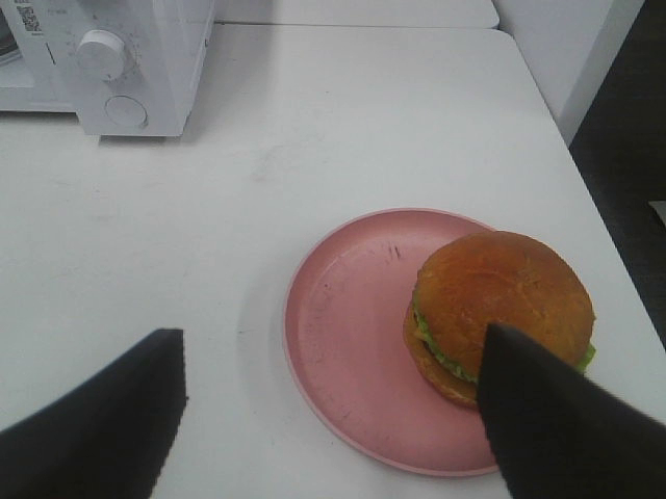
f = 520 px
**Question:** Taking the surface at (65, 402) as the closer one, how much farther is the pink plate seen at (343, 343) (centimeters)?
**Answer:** 30.2

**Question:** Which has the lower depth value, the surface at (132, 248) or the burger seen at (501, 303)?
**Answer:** burger seen at (501, 303)

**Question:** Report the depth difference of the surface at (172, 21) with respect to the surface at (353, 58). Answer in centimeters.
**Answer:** -17.7

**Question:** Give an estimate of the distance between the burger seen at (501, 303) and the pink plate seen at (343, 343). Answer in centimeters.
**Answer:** 12.9

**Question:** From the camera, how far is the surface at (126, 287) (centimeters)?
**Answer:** 41.7

